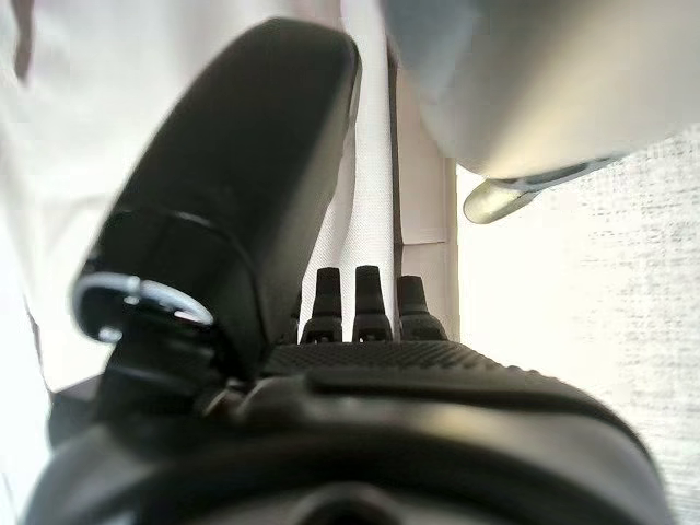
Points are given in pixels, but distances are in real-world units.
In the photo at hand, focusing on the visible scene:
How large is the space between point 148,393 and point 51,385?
70.4 centimetres

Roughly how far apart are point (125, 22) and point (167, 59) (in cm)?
5.8

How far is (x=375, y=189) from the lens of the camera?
1.420 ft

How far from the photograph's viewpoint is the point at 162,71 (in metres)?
0.362

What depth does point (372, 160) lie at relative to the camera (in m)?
0.427

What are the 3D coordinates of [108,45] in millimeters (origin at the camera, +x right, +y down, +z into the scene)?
(-229, -231, 357)

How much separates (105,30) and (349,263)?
37.5 cm

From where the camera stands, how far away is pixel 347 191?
41.9cm

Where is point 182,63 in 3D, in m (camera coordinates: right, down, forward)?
(-0.150, -0.210, 0.357)

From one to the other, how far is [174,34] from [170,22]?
1.3cm

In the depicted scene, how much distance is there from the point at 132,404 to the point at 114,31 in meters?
0.448

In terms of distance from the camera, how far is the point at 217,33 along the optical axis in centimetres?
34.7

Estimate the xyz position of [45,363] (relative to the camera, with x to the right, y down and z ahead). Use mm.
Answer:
(-467, 175, 559)

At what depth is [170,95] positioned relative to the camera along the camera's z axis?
36.5 centimetres

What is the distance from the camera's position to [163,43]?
355mm

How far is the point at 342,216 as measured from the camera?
0.419 metres

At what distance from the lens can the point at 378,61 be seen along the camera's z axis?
41.7 cm
